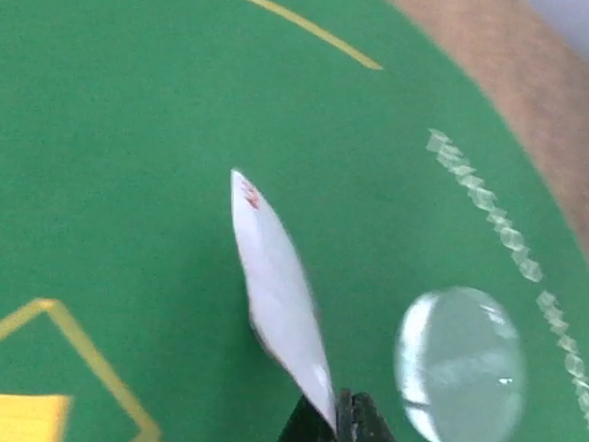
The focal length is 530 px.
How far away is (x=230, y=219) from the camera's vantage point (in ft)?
0.519

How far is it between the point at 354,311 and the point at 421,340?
2.6 cm

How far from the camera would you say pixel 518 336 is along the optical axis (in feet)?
0.733

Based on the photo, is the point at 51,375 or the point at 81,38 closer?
the point at 51,375

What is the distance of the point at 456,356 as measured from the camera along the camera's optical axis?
7.34 inches

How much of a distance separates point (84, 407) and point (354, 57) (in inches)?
5.99

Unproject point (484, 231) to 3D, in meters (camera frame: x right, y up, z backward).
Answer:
(0.084, -0.005, -0.226)

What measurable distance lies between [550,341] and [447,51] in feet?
0.474

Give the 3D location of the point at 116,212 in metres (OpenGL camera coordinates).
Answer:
(-0.046, 0.002, -0.140)

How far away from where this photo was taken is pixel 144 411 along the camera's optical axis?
13.3 cm

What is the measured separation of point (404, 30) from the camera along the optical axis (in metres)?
0.225

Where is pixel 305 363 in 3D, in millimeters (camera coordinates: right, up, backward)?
(2, -25, -91)

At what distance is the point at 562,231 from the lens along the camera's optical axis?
0.263 meters

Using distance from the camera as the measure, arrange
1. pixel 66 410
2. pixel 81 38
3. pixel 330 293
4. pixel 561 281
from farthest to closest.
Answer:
pixel 561 281
pixel 330 293
pixel 81 38
pixel 66 410

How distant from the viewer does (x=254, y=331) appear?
153 millimetres

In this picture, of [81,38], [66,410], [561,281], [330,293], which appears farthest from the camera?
[561,281]

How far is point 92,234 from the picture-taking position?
13.6 centimetres

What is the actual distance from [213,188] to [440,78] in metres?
0.128

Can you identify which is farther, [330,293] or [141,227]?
[330,293]

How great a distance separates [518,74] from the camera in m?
0.276

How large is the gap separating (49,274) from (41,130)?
0.036 metres

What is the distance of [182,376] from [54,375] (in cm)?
3.1
